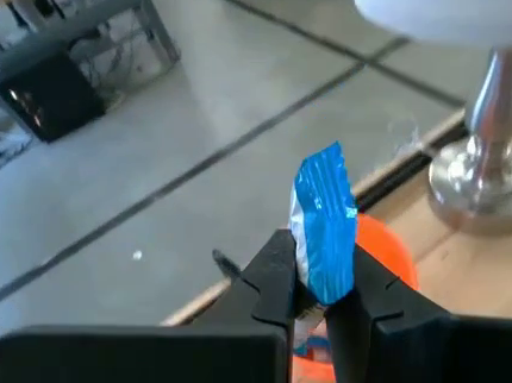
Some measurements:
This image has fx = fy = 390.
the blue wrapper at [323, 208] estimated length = 0.032 metres
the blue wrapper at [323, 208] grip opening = 0.014 metres
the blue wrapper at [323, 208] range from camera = 0.080 metres
